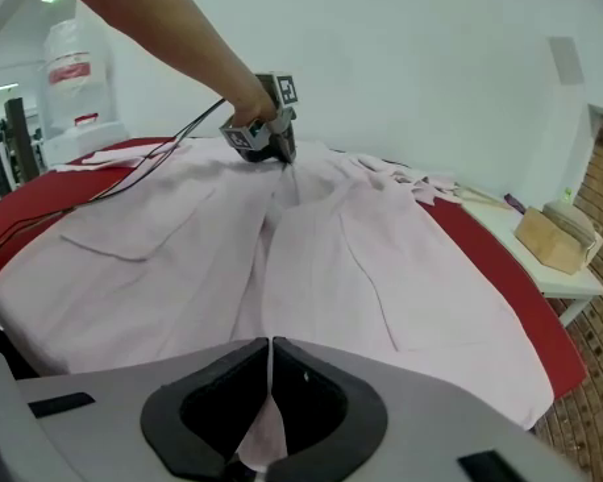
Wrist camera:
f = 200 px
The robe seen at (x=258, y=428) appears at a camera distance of 9 centimetres.
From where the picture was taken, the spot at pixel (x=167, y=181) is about 28 centimetres away.
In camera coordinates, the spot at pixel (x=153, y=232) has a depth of 17 centimetres.
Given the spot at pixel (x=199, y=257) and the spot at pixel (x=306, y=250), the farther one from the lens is the spot at pixel (x=306, y=250).
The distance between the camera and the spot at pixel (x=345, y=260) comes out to 18 centimetres.
